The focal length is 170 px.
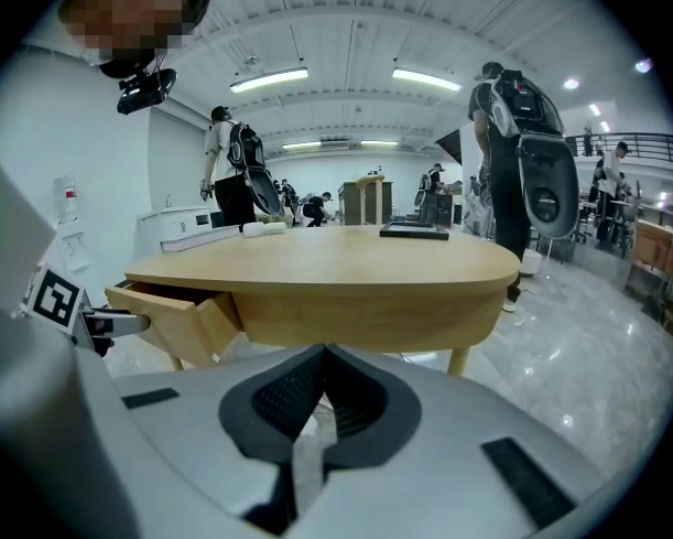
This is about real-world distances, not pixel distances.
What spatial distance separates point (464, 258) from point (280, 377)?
26.1cm

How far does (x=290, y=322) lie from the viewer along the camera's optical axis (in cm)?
22.6

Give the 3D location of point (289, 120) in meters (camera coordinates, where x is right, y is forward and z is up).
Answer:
(-1.172, 3.235, 3.779)

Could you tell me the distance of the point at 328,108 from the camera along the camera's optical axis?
9.505 feet

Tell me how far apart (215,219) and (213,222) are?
0.177 ft

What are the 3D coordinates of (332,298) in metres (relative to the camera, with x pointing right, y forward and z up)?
(-0.005, 0.202, -0.035)

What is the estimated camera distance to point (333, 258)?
9.18 inches

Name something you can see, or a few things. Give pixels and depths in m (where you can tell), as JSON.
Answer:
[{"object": "table", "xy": [342, 277], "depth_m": 0.171}, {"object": "drawer", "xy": [182, 313]}]

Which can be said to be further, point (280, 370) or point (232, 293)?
point (232, 293)

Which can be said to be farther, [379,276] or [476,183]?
[476,183]

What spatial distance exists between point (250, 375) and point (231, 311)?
0.197m

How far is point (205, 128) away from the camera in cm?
221.4

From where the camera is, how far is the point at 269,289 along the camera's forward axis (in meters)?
0.168

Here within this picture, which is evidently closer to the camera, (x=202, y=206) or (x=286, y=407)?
(x=286, y=407)

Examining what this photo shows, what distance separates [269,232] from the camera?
51.8 cm

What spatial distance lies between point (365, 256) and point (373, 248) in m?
0.047

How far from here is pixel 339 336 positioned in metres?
0.226

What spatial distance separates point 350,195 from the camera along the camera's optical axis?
4.786 feet
